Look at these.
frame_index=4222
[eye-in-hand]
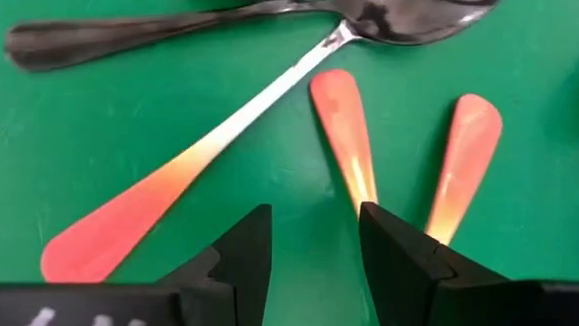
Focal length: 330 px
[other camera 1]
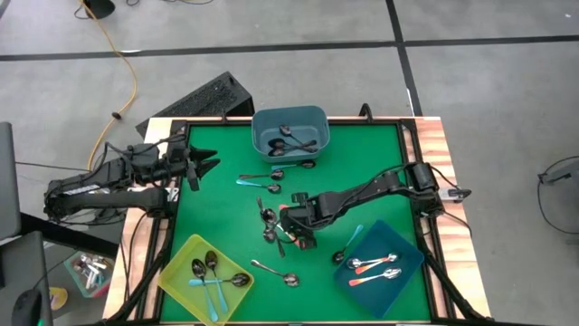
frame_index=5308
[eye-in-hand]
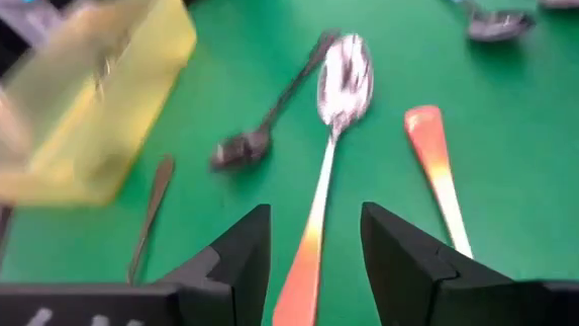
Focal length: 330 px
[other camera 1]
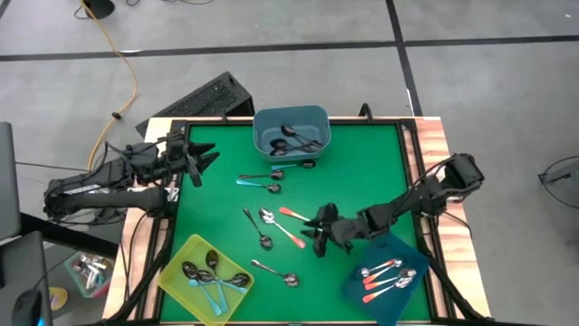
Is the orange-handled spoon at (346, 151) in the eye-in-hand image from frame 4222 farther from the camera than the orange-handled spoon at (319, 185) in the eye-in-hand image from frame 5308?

No.

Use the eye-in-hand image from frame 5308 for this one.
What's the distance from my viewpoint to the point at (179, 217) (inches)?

9.4 in.

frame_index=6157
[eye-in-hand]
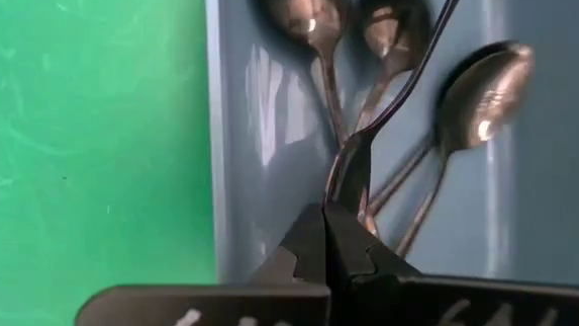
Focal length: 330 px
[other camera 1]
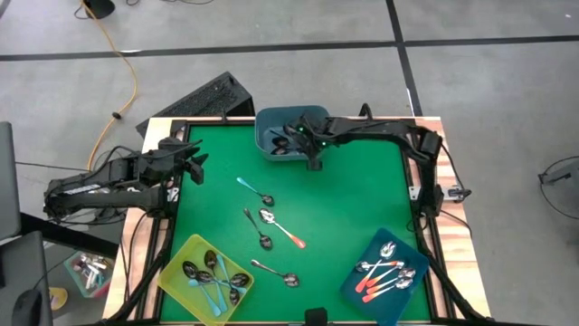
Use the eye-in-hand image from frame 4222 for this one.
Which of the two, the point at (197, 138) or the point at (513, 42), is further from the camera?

The point at (513, 42).

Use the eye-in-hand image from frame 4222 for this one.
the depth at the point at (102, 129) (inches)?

4.4 in.

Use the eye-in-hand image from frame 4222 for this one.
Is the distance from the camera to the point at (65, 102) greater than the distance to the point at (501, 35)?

No.

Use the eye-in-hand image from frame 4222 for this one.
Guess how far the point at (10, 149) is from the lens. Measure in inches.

4.3 in.

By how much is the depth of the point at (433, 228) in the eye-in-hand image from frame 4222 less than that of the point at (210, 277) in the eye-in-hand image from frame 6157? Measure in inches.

1.1 in.

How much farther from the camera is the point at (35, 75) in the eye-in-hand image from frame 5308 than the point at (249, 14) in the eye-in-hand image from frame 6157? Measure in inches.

8.9 in.

